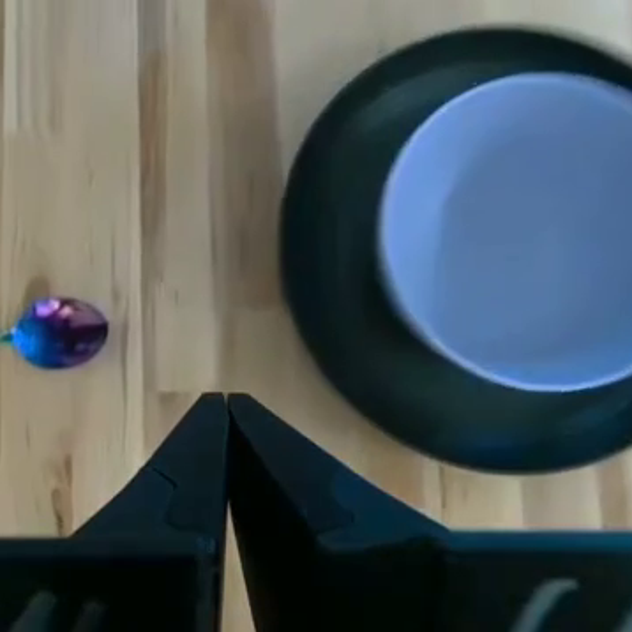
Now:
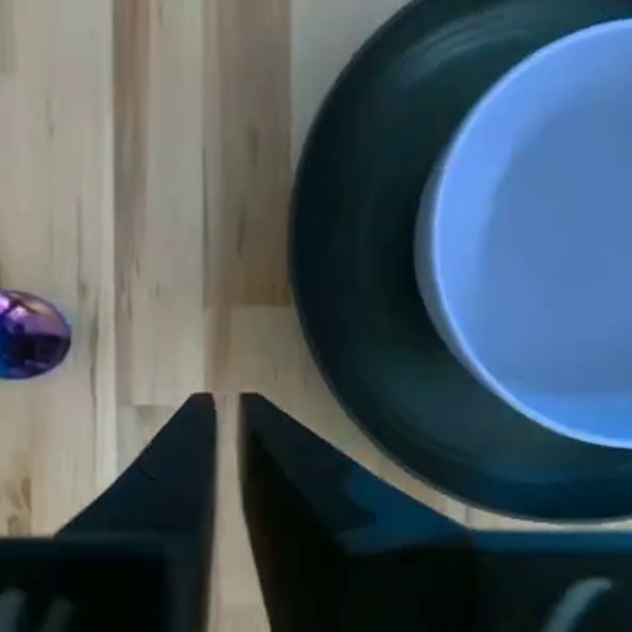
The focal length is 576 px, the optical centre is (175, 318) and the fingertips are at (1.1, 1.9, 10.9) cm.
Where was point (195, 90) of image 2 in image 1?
[203, 142]
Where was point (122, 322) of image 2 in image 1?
[148, 322]
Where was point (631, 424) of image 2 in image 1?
[565, 373]
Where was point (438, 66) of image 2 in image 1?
[388, 119]
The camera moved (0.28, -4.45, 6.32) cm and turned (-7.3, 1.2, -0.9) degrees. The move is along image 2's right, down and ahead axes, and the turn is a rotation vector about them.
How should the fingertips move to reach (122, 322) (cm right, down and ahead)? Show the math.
Same point in image 1: (148, 322)
Lens distortion: small
With the camera's turn undone = (148, 322) rotated by (7.3, -1.2, 0.9) degrees = (136, 248)
Shift in y = 248 - 322 = -74 px
Pixels from centre = 248 - 318 = -70 px
Depth = (focal length * move down - pixels from centre * move ahead) / shift = (576 * (-4.45) - (-70) * 6.32) / (-74) = (-2563.2 - (-442.4)) / (-74) = -2120.8 / (-74) = 28.7 cm
Right of the camera = (x - centre x) * depth / focal length = (122 - 175) * 28.7 / 576 = -2.6 cm
Down from the camera = (y - centre y) * depth / focal length = (322 - 318) * 28.7 / 576 = 0.2 cm
Offset = (right, down, depth) - fingertips = (-2.6, 0.2, 28.7) - (1.1, 1.9, 10.9) = (-3.7, -1.7, 17.8) cm
Between the fingers? no
